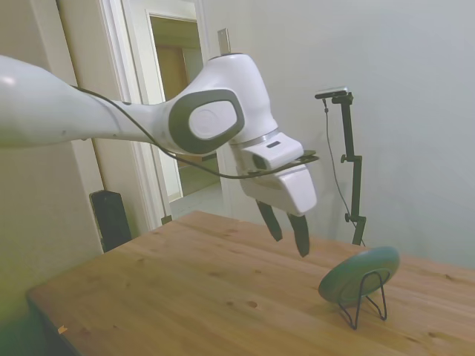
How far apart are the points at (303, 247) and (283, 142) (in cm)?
18.8
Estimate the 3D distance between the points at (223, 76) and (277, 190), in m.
0.191
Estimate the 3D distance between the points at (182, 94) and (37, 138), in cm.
18.5
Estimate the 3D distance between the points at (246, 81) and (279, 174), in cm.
14.7
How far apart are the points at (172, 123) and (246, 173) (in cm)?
20.0
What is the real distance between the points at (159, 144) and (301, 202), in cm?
25.8
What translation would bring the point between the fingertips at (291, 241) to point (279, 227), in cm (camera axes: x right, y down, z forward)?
-1.8, -2.1, 3.4
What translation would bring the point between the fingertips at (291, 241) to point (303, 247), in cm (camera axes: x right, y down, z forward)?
1.2, 0.0, -4.8
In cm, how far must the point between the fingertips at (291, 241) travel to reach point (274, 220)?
5.3
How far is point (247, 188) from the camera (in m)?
0.577
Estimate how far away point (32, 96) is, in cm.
32.2
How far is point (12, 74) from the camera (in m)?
0.312
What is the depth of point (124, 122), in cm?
47.0
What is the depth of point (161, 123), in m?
0.449
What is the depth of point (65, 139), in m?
0.397
